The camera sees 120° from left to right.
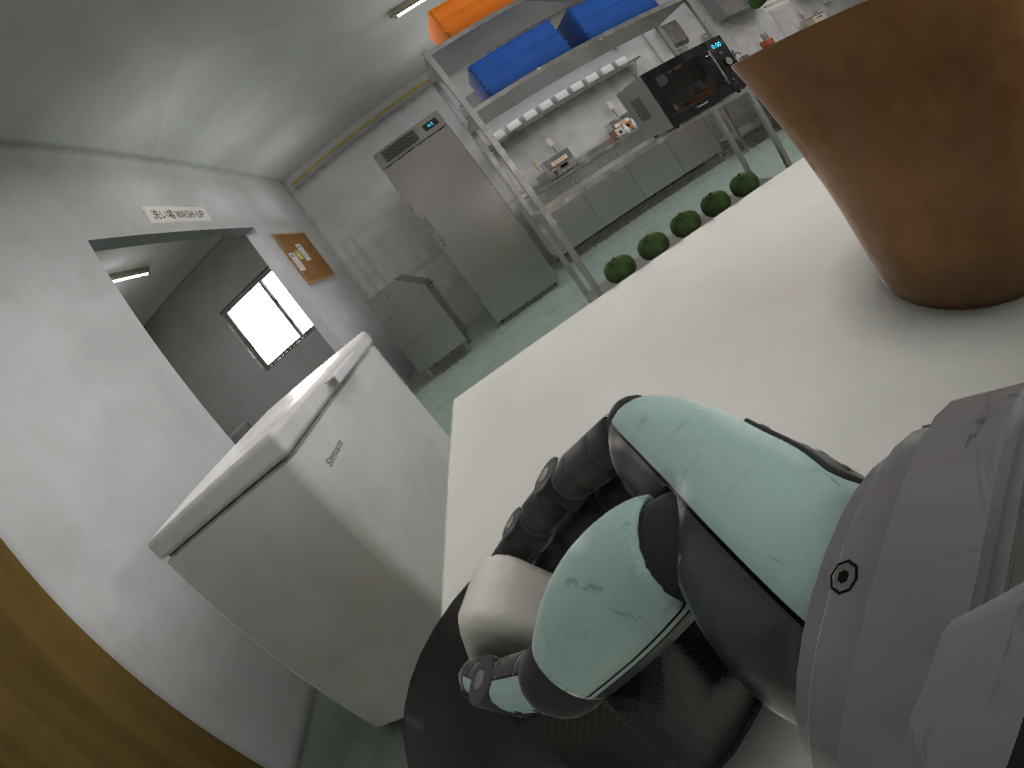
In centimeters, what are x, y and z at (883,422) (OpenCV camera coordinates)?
(16.4, 1.7, 17.2)

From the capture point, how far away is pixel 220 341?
553.3cm

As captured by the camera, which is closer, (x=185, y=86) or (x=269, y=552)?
(x=269, y=552)

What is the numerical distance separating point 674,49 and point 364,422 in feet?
8.494

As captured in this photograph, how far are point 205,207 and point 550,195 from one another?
3.277 m

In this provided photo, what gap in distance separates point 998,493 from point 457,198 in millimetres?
4481

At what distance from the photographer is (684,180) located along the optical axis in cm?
516.4

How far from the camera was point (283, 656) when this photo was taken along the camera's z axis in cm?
100.5

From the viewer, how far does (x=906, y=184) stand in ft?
0.509

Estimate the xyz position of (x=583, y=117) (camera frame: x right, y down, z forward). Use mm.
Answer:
(840, -3130, 5104)

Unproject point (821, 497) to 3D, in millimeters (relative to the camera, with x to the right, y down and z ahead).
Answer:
(45, 17, 60)

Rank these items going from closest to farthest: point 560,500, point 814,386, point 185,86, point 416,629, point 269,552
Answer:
point 560,500 → point 814,386 → point 269,552 → point 416,629 → point 185,86

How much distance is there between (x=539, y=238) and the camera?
5.527 m

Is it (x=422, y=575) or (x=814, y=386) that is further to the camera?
(x=422, y=575)

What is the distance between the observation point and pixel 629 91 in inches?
77.28

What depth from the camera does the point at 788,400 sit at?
0.229m

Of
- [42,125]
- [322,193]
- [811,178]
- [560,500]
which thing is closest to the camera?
[560,500]

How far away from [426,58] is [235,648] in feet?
8.096

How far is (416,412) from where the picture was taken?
64.64 inches

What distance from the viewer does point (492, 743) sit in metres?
0.160

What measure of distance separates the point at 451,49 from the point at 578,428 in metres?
2.213

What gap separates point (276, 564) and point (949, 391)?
1.100 meters

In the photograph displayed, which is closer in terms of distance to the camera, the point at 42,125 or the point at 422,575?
the point at 422,575
